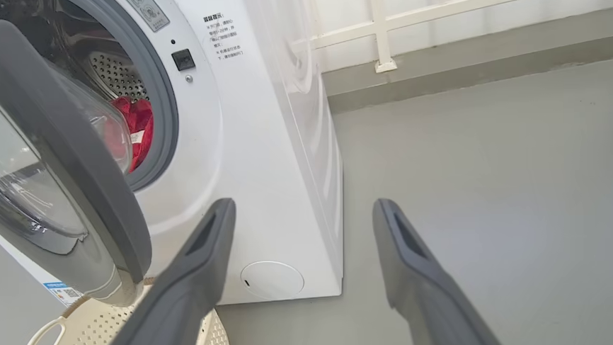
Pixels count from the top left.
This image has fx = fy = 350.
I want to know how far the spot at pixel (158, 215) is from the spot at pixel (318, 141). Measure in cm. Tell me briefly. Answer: approx 27.6cm
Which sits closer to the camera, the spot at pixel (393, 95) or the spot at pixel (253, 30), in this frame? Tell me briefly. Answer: The closer one is the spot at pixel (253, 30).
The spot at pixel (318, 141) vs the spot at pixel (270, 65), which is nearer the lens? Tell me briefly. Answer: The nearer one is the spot at pixel (270, 65).
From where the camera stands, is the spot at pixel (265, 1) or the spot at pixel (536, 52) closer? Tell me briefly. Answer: That would be the spot at pixel (265, 1).
